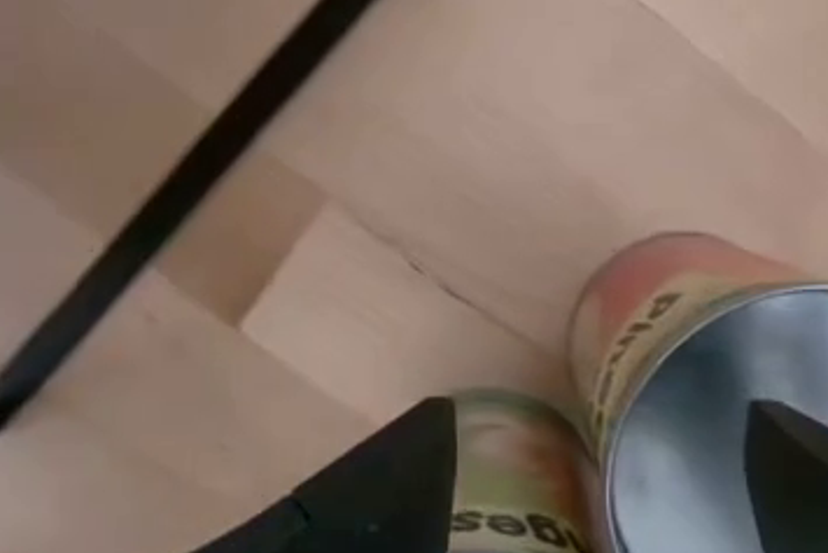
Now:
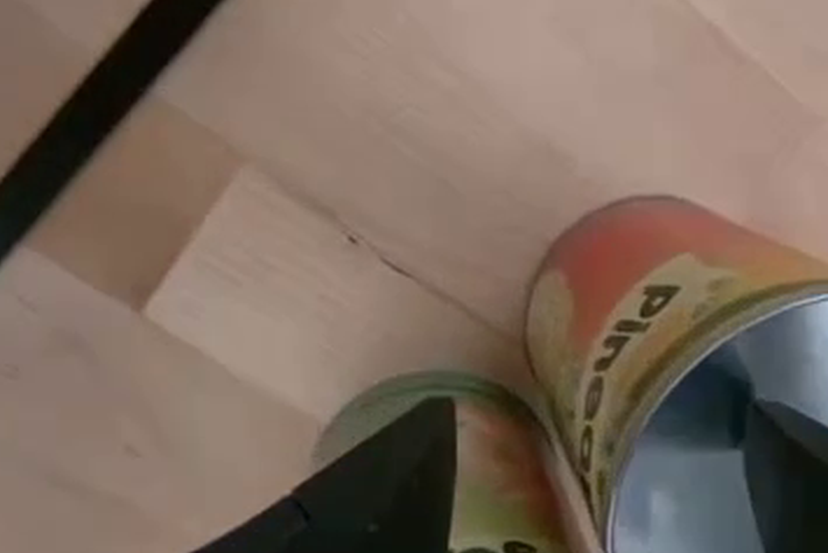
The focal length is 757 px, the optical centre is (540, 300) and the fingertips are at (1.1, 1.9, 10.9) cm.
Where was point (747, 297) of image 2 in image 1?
[730, 293]
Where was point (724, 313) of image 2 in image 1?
[709, 306]
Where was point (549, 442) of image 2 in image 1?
[583, 448]
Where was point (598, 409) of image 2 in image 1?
[607, 395]
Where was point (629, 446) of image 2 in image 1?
[627, 418]
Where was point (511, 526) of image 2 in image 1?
[535, 503]
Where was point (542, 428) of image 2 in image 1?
[578, 438]
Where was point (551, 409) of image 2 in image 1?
[580, 411]
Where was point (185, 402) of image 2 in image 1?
[270, 408]
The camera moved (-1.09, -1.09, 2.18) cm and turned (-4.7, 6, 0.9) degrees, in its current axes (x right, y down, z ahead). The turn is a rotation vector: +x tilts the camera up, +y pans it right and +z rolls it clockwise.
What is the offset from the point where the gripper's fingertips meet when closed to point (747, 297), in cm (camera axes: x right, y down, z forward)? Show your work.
Same point in image 1: (730, 293)
Lens distortion: small
Corrected for the turn = (730, 293) rotated by (4.7, -6, -0.9) degrees = (648, 229)
Parallax in x = 648 − 747 = -99 px
Pixels from centre = 648 − 540 = 108 px
Depth = (focal length × move right − pixels from centre × move ahead) ÷ parallax = (757 × (-1.09) − 108 × 2.18) ÷ (-99) = (-825.13 − 235.44) ÷ (-99) = -1060.57 ÷ (-99) = 10.7 cm
Right of the camera = (x − centre x) × depth ÷ focal length = (747 − 540) × 10.7 ÷ 757 = 2.9 cm
Down from the camera = (y − centre y) × depth ÷ focal length = (297 − 300) × 10.7 ÷ 757 = 0.0 cm
Offset = (right, down, depth) − fingertips = (2.9, 0.0, 10.7) − (1.1, 1.9, 10.9) = (1.8, -1.9, -0.2) cm
Would the fingertips close on that exact spot? no
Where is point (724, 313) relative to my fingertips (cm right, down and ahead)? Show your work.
Same point in image 1: (709, 306)
Lens distortion: small
Corrected for the turn = (709, 306) rotated by (4.7, -6, -0.9) degrees = (627, 242)
Parallax in x = 627 − 724 = -97 px
Pixels from centre = 627 − 540 = 87 px
Depth = (focal length × move right − pixels from centre × move ahead) ÷ parallax = (757 × (-1.09) − 87 × 2.18) ÷ (-97) = (-825.13 − 189.66) ÷ (-97) = -1014.79 ÷ (-97) = 10.5 cm
Right of the camera = (x − centre x) × depth ÷ focal length = (724 − 540) × 10.5 ÷ 757 = 2.6 cm
Down from the camera = (y − centre y) × depth ÷ focal length = (313 − 300) × 10.5 ÷ 757 = 0.2 cm
Offset = (right, down, depth) − fingertips = (2.6, 0.2, 10.5) − (1.1, 1.9, 10.9) = (1.5, -1.7, -0.4) cm
Would the fingertips close on that exact spot? maybe
